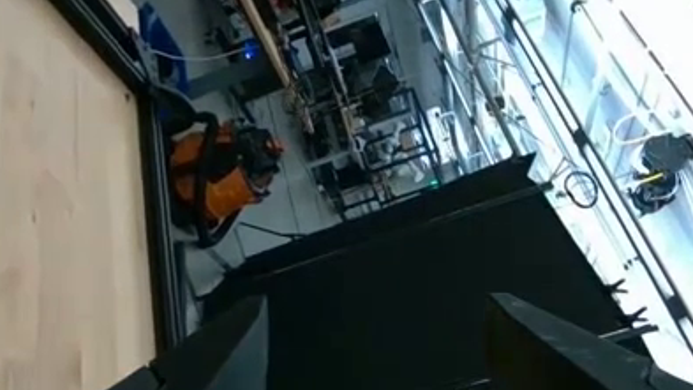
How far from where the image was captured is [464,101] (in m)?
4.89

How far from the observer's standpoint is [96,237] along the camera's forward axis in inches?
19.58

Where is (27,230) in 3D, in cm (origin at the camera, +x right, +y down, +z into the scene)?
(-23.8, 2.6, 40.9)

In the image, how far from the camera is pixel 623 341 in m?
2.09

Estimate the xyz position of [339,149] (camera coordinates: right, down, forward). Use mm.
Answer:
(-65, -363, 4585)

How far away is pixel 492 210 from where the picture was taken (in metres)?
2.67

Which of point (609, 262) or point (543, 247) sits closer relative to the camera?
point (543, 247)

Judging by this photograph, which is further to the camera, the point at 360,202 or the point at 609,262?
the point at 360,202

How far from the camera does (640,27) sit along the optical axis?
3693 millimetres

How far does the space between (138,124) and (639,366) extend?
0.68 metres

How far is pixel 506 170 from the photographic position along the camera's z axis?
2866 millimetres

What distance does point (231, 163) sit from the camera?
107.77 inches

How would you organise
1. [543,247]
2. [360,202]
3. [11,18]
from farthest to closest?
[360,202], [543,247], [11,18]

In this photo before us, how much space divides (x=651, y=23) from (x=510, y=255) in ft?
6.75

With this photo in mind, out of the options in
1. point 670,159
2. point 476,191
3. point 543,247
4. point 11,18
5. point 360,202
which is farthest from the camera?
point 360,202

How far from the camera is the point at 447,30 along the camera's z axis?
5.01 meters

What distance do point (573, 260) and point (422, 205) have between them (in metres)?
0.77

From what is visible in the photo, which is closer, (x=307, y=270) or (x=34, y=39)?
(x=34, y=39)

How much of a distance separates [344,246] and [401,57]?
9.021ft

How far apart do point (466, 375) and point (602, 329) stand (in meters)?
0.53

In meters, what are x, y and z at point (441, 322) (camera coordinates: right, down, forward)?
(0.384, 0.519, 2.316)

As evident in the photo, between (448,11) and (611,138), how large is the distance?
1780 mm

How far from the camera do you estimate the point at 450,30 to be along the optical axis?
5.01m
